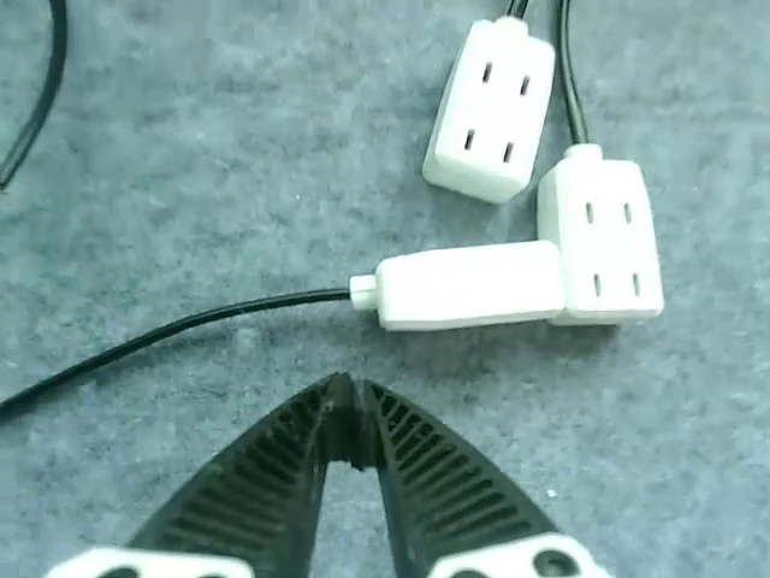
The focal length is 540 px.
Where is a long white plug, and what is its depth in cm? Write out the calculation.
Location: (468, 285)
Edge pixels: (352, 297), (559, 278)
Size in pixels = sqrt((559 - 352)^2 + (297 - 278)^2) = 208 px
Physical size ≈ 5.6 cm
Depth = focal length * physical size / size in pixels = 540 * 5.6 / 208 = 14.5 cm
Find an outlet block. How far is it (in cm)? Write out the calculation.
Location: (600, 241)
Edge pixels: (581, 143), (610, 323)
Size in pixels = sqrt((610 - 581)^2 + (323 - 143)^2) = 182 px
Physical size ≈ 5.7 cm
Depth = focal length * physical size / size in pixels = 540 * 5.7 / 182 = 16.9 cm
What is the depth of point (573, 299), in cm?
14.9
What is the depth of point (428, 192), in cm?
17.3
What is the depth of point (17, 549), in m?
0.14
